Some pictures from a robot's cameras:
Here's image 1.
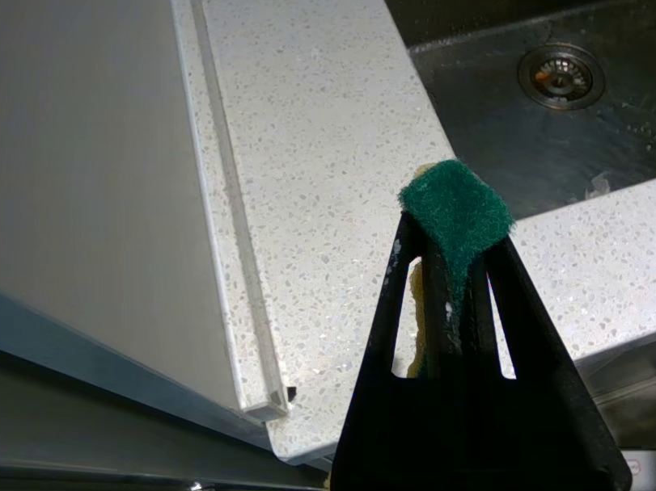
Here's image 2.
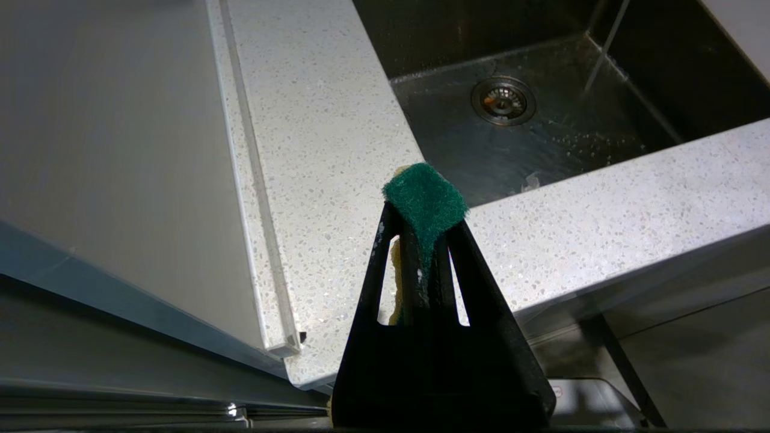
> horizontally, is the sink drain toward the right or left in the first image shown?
right
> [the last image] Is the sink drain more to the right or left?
right
